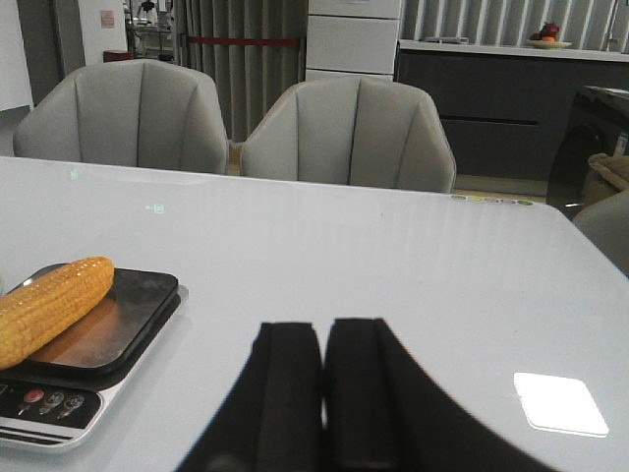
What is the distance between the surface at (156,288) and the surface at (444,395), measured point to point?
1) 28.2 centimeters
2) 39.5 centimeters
2
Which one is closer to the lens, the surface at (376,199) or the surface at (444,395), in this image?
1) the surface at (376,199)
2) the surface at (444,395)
2
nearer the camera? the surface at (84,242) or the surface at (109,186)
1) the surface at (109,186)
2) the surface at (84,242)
2
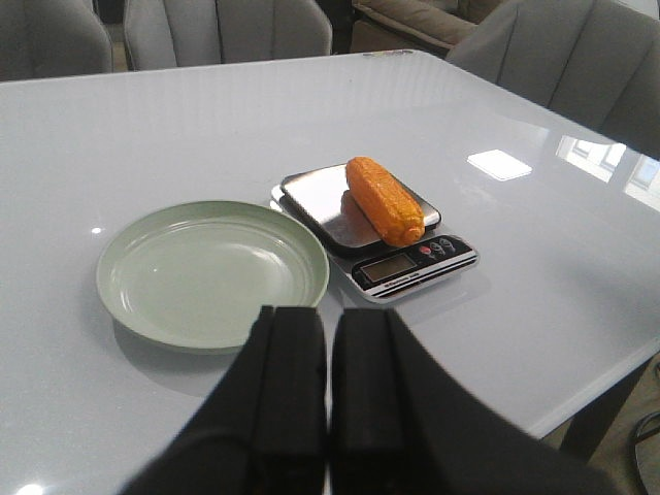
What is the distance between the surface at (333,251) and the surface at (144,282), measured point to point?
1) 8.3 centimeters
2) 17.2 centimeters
2
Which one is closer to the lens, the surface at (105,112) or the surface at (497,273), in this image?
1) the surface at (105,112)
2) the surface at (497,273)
2
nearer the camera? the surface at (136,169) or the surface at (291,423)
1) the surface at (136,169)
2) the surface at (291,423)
2
